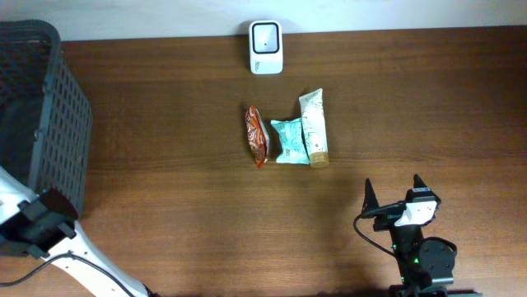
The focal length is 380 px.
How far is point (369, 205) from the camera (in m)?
0.709
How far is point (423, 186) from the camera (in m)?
0.740
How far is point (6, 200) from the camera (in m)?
0.487
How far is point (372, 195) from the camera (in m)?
0.726
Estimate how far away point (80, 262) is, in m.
0.598
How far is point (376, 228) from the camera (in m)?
0.736
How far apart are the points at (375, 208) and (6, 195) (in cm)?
58.9
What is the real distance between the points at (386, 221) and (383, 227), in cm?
3.7
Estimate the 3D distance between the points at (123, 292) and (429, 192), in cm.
59.0
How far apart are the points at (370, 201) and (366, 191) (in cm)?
5.1
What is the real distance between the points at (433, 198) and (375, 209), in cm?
11.6
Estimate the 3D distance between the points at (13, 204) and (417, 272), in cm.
61.4
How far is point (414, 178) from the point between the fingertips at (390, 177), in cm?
4.8
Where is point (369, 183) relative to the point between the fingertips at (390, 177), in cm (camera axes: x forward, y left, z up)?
-1.9, 4.9, -1.0
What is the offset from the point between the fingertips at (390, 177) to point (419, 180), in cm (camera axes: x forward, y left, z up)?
-1.9, -5.1, -0.3
